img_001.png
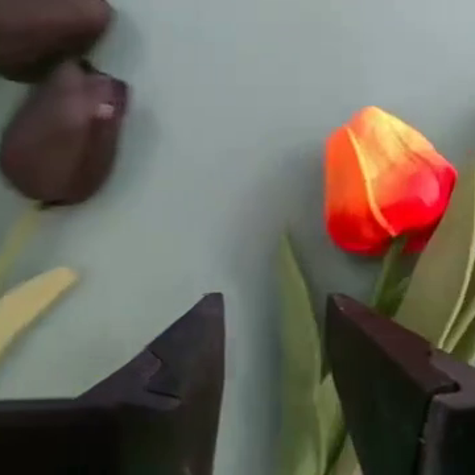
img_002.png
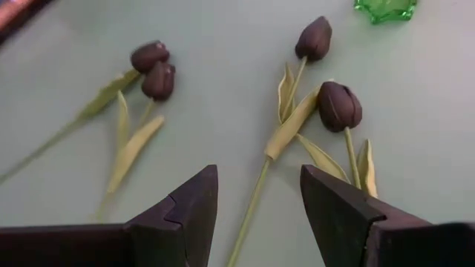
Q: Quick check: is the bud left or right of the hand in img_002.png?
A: Right
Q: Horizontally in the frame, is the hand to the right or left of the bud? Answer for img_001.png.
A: Right
